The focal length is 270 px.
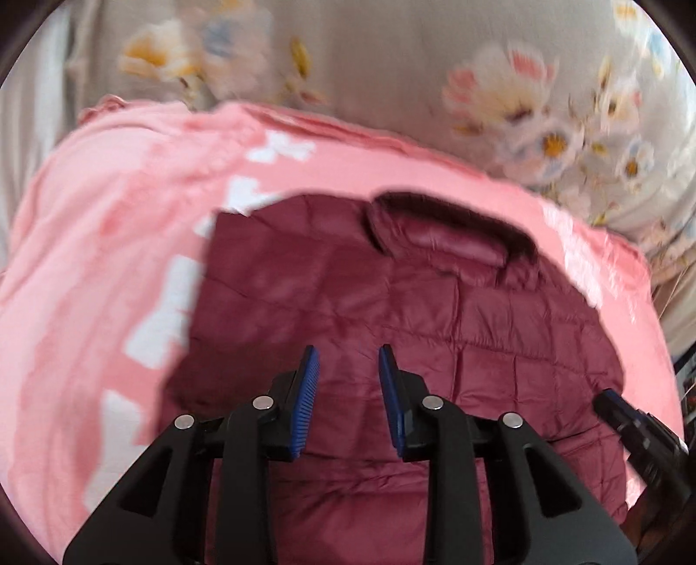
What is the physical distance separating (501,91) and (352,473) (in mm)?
495

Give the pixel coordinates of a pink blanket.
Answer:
[95,243]

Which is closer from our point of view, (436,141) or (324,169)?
(324,169)

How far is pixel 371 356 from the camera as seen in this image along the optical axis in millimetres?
201

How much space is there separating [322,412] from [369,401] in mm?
34

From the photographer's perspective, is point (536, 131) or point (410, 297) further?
point (536, 131)

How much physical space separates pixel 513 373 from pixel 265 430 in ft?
0.736

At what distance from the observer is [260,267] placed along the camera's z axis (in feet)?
0.771

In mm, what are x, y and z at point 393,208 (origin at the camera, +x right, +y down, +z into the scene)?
(54, -87, 308)

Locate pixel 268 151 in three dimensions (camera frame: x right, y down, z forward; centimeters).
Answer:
(-11.9, -19.7, 35.8)

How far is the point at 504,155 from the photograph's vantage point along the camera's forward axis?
1.321ft

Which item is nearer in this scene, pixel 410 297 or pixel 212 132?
pixel 410 297

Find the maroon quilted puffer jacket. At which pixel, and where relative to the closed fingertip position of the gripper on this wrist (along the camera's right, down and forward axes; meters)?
[348, 313], offset (0.001, -0.008, 0.093)

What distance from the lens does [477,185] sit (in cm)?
42.7

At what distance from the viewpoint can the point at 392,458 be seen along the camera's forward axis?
5.98 inches

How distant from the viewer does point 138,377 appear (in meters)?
0.154

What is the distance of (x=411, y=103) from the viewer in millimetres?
345

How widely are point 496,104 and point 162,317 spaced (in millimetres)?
515

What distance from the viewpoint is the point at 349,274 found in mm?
249
